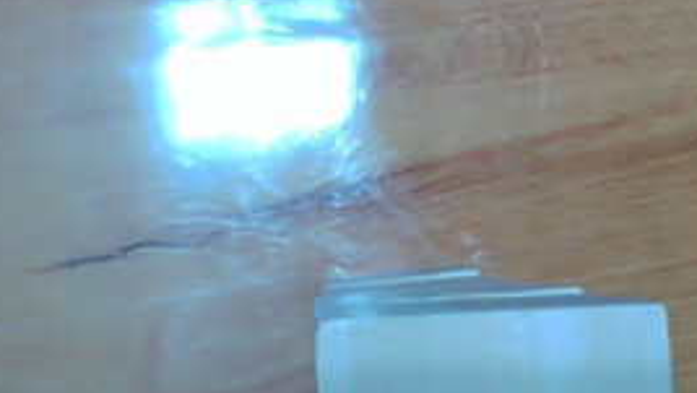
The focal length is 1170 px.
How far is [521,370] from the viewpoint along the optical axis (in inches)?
7.70

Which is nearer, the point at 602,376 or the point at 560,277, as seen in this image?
the point at 602,376

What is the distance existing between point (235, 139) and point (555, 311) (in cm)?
30.0

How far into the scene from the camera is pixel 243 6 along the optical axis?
48.6 centimetres

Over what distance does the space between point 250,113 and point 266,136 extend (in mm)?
12

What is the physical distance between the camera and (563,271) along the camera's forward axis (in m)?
0.489

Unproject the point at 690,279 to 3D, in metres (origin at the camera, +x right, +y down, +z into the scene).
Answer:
(0.140, 0.034, 0.492)

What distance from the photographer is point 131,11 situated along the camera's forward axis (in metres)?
0.483

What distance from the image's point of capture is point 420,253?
0.486 m

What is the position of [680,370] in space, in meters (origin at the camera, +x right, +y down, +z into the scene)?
(0.137, 0.072, 0.498)

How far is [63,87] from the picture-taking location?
0.481 meters

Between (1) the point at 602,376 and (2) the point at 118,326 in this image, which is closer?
(1) the point at 602,376

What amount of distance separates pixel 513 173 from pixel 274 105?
10.3 cm

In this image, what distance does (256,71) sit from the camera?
485 millimetres

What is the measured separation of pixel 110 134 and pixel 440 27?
0.144 m

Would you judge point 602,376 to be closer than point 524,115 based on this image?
Yes

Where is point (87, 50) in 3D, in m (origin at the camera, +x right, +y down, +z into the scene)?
(-0.108, -0.060, 0.482)

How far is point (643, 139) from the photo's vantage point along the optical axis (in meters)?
0.493

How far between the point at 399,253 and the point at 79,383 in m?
0.141

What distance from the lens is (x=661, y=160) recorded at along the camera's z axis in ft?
1.617

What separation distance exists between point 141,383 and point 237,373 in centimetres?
4.0
